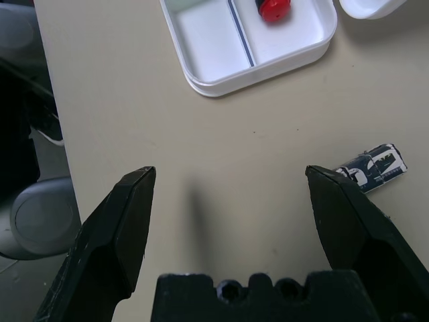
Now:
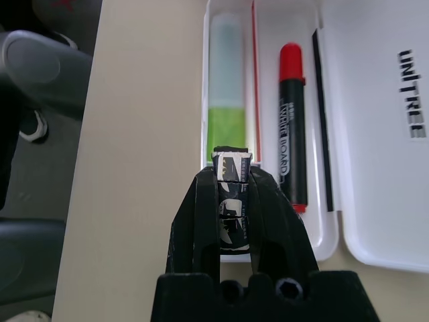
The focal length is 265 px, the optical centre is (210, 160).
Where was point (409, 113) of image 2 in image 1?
out of view
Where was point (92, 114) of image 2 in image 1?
[44, 9]
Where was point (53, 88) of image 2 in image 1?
[36, 51]
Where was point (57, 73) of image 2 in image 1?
[32, 35]
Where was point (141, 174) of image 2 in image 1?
[109, 44]
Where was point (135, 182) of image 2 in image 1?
[106, 54]
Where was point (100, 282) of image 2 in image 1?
[106, 156]
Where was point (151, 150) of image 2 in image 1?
[112, 18]
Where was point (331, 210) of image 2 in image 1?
out of view
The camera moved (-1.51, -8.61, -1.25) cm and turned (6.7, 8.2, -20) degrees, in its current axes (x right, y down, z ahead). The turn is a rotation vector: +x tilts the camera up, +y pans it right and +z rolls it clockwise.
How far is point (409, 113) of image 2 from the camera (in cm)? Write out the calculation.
Match in image 1: out of view, so can't triangulate
Depth by eye ≈ 14.9 cm
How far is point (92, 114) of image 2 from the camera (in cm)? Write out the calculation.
Match in image 1: (44, 9)
Lens distortion: small
Without the rotation = (44, 9) rotated by (-6.7, -8.2, 20) degrees = (62, -17)
Disparity in y = -17 − 114 = -131 px
Pixels from centre = -17 − 160 = -177 px
Depth = (focal length × move down − pixels from centre × move ahead) / disparity = (265 × (-8.61) − (-177) × (-1.25)) / (-131) = (-2281.65 − 221.25) / (-131) = -2502.9 / (-131) = 19.1 cm
